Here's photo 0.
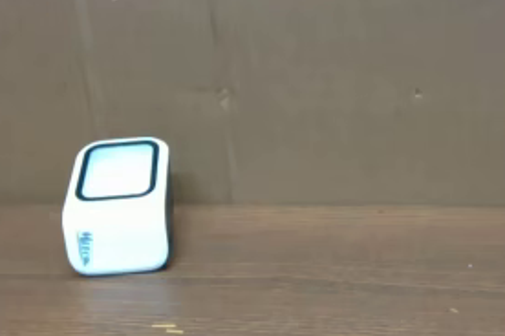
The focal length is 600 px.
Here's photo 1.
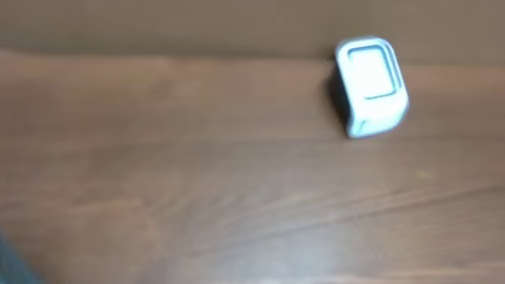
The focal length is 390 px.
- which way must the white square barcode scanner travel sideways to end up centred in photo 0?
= right
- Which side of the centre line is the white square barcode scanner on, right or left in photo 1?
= right
